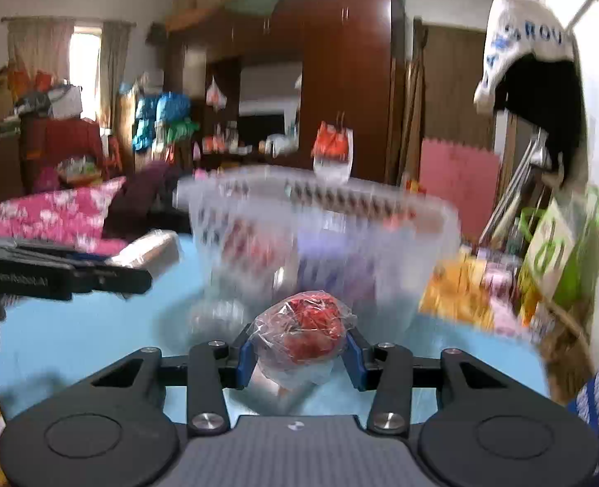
**Question:** Quick check: how far is the spot at pixel 329,209 from the spot at pixel 258,303? Use cm.
**Answer:** 17.3 centimetres

**Question:** Estimate how far the spot at pixel 122,300 lies from the spot at pixel 462,180 in the physical scene. Use cm.
**Answer:** 269.6 centimetres

**Question:** Determine whether the spot at pixel 395,129 is positioned at a distance of less than 310 centimetres from the camera. Write 1 for yes and 0 for no.
**Answer:** 1

**Question:** How far away from the viewer does the spot at pixel 125,337 sit? Use cm.
**Answer:** 26.1 centimetres

**Question:** Range to the spot at pixel 329,209? Use cm.
**Answer:** 41.6 centimetres

**Question:** Roughly how far is the spot at pixel 125,337 from the spot at pixel 203,283 in the actual scene? Use cm.
**Answer:** 13.2 centimetres

